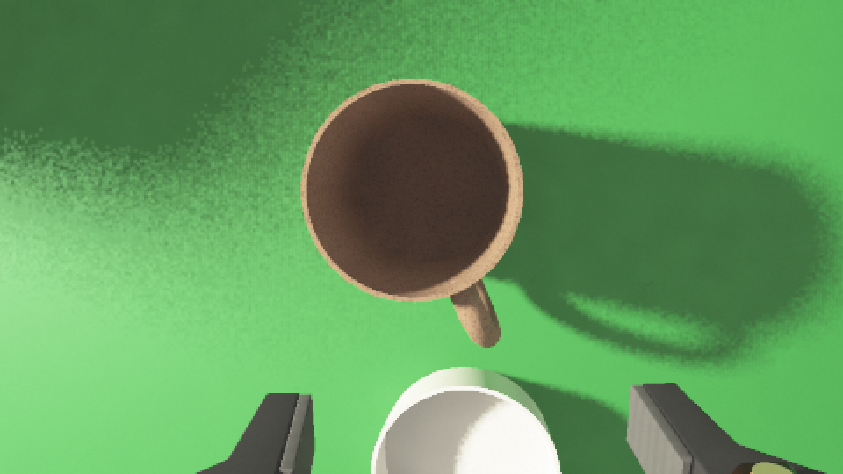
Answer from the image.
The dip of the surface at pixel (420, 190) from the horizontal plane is 0°.
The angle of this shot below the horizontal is 83°.
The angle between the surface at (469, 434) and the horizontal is 0°.
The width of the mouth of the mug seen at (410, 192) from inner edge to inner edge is 6.9 cm.
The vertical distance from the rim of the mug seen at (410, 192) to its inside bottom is 8.8 cm.
